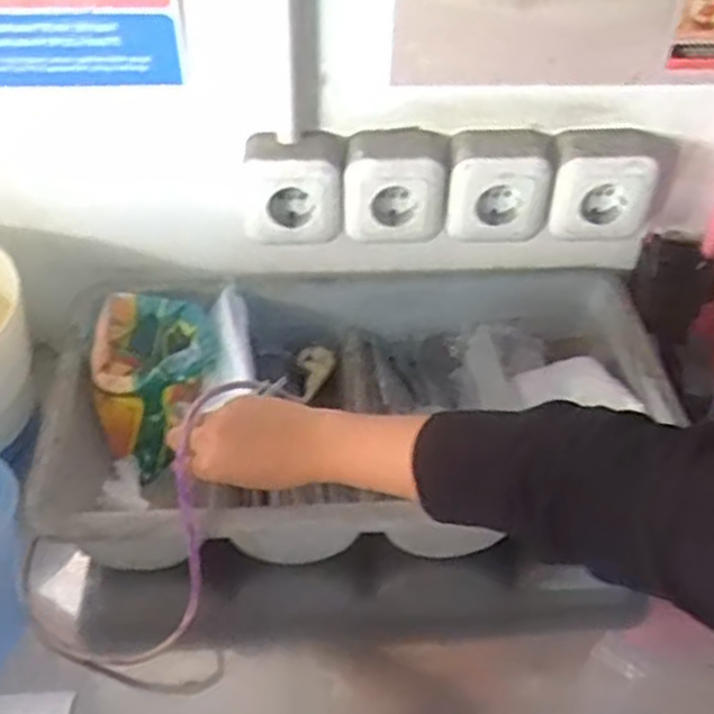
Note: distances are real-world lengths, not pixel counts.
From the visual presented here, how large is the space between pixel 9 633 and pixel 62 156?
392 mm

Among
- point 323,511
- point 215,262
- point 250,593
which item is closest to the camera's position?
point 323,511

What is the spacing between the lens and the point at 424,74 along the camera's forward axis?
0.719 metres

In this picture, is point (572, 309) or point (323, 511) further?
point (572, 309)

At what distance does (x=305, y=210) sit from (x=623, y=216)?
27.5 cm

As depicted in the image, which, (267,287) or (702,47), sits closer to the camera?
(702,47)

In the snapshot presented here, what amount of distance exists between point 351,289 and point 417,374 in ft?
0.368

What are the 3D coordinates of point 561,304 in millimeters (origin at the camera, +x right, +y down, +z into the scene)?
(206, -53, 862)

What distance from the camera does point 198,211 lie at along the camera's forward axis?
2.439 feet

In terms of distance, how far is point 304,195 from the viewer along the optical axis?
71.2 centimetres

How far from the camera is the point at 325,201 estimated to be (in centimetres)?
70.5

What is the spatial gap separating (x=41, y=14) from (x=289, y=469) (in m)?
0.392

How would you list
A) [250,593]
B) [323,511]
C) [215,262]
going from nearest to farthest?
[323,511]
[250,593]
[215,262]

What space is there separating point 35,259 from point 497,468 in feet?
1.756

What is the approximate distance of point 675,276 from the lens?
815mm

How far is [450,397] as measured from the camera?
759 mm

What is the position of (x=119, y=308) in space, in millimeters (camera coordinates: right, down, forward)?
(-210, -42, 745)

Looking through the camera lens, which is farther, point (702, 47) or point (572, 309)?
point (572, 309)

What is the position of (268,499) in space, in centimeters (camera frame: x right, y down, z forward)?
(-6.8, 10.9, 63.9)

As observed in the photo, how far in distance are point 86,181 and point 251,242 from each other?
0.153 metres

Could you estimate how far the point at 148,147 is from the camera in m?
0.713

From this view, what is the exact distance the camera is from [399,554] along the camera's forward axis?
0.678 meters

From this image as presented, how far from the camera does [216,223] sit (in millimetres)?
751
